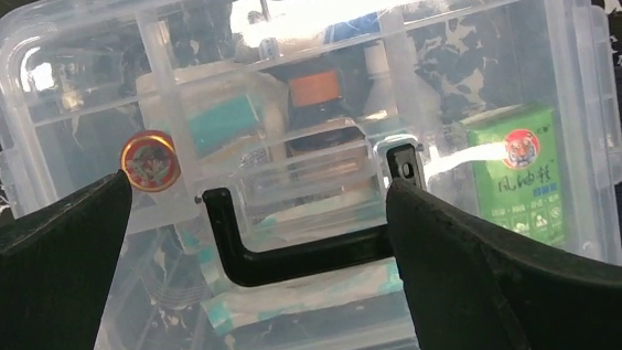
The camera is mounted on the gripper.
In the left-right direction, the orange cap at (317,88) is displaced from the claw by 2cm to the right.
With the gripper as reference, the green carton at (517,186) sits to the right.
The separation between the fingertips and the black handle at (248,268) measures 4cm.
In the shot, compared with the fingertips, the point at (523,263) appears lower.
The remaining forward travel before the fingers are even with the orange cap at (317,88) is 3cm.
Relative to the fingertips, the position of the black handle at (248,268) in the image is lower.
